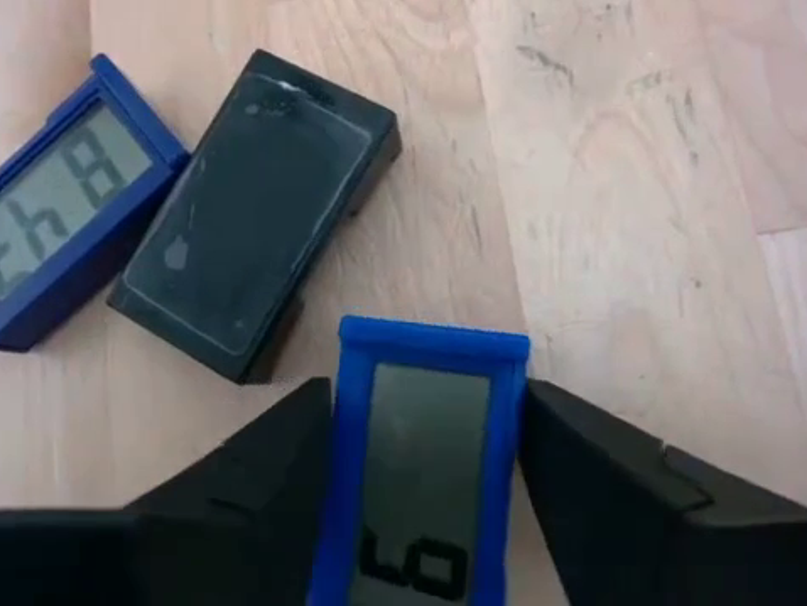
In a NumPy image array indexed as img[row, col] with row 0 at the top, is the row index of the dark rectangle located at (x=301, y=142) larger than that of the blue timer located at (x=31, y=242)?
No
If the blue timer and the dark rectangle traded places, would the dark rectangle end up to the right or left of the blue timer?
Left
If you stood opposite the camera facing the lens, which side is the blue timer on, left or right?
Right
